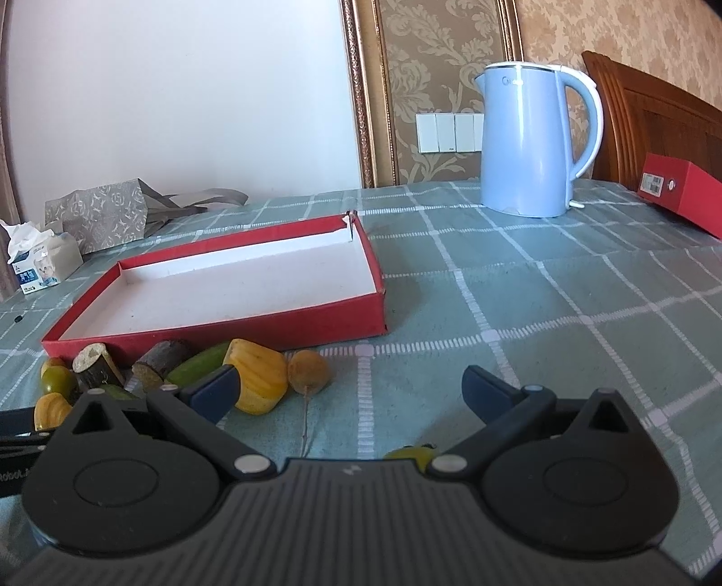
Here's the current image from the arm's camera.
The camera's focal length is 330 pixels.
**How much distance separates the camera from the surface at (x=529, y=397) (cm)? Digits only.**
8.0

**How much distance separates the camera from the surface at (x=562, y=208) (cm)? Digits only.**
43.3

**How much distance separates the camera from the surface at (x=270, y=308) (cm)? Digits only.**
29.1

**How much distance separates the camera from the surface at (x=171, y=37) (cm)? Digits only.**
61.4

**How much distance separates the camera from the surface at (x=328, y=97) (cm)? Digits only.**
72.2

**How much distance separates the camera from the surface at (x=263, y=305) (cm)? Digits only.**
29.7

